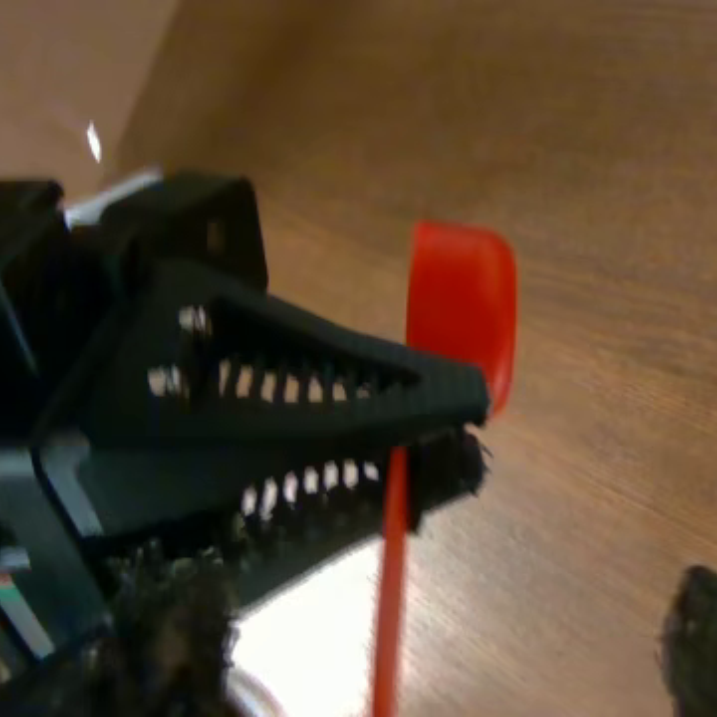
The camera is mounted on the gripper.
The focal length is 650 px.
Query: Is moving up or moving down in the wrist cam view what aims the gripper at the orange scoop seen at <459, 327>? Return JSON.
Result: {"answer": "up"}
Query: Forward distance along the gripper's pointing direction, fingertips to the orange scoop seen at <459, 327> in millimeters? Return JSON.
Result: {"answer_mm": 76}
